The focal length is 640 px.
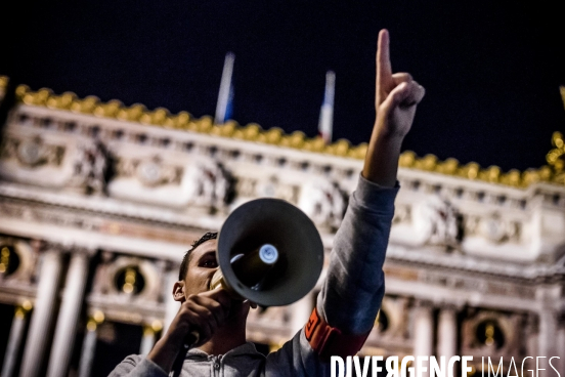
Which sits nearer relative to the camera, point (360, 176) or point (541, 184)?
point (360, 176)

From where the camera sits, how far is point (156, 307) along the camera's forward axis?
58.7ft

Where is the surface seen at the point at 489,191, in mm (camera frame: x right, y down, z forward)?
(6420, 79, 19900)

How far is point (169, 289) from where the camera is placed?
17.9 m

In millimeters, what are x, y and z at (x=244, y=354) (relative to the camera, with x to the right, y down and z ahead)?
(-178, 771, 3000)

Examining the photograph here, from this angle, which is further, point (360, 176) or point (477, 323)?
point (477, 323)

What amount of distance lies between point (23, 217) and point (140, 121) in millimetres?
4262

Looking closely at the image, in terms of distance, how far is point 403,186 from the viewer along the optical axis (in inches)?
776

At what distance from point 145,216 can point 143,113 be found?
3261mm

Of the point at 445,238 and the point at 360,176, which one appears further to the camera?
the point at 445,238

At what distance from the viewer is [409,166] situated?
19.6m

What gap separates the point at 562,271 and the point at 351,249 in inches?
700

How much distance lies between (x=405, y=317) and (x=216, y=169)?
23.1 ft

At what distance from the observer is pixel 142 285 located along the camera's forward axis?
18.4 meters

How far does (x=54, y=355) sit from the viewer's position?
1658 centimetres

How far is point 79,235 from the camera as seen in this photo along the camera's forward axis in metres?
17.9

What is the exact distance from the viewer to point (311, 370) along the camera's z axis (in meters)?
2.83

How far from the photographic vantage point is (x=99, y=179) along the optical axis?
60.5ft

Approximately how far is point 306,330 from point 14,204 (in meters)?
16.9

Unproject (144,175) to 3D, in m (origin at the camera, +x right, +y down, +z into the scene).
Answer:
(-4.05, -0.38, 19.03)

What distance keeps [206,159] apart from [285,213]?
53.9ft
